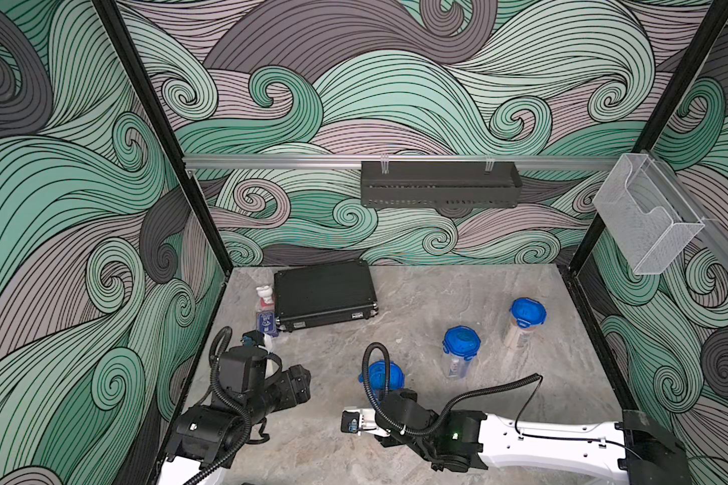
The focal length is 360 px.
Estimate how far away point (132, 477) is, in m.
0.81
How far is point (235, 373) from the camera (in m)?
0.51
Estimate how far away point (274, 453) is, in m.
0.85
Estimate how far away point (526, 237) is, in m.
1.19
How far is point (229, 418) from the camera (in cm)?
48.0
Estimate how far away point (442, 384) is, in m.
0.96
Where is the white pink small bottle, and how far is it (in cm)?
(264, 307), 112.4 cm
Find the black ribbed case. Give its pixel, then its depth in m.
(345, 292), 1.066 m
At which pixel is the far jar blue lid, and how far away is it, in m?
(528, 313), 0.936 m
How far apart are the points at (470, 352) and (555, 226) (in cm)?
59.8
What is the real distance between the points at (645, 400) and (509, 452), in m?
0.68
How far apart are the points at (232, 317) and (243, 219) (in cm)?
31.1
